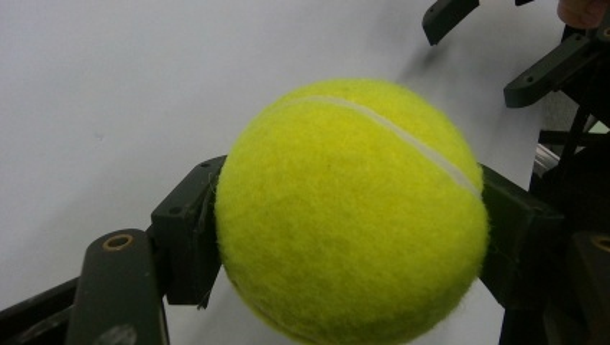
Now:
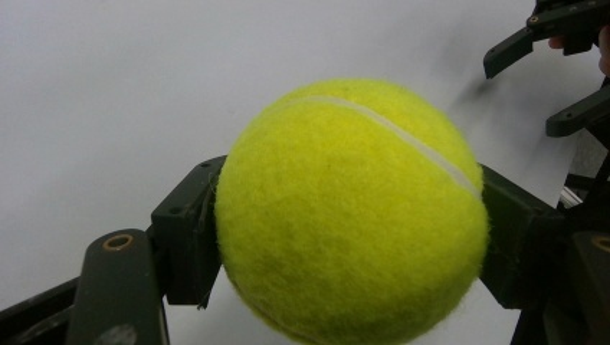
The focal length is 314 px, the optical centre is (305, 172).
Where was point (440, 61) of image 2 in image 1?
[377, 30]
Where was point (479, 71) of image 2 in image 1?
[422, 37]
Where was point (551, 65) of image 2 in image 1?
[503, 18]
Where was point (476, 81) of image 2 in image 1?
[422, 49]
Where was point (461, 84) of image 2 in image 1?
[404, 55]
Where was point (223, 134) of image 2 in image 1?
[89, 168]
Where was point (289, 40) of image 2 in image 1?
[178, 30]
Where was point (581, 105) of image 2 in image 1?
[544, 63]
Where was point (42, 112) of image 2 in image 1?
out of view
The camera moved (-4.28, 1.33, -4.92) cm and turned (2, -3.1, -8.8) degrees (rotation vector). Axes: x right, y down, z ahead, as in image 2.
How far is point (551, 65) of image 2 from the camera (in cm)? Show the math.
In image 1: (503, 18)
Lens distortion: small
With the camera's turn undone = (503, 18) rotated by (-2, 3.1, 8.8) degrees = (546, 60)
Parallax in x = 546 - 551 = -5 px, too small to triangulate
Estimated depth ~ 34.2 cm
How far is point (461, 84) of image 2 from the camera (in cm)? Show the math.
In image 1: (404, 55)
Lens distortion: small
With the camera's turn undone = (404, 55) rotated by (-2, 3.1, 8.8) degrees = (438, 83)
Parallax in x = 438 - 461 = -23 px
Pixels from centre = 438 - 305 = 133 px
Depth = (focal length * move right - pixels from centre * move ahead) / parallax = (314 * (-4.28) - 133 * (-4.92)) / (-23) = (-1343.92 - (-654.36)) / (-23) = -689.56 / (-23) = 30.0 cm
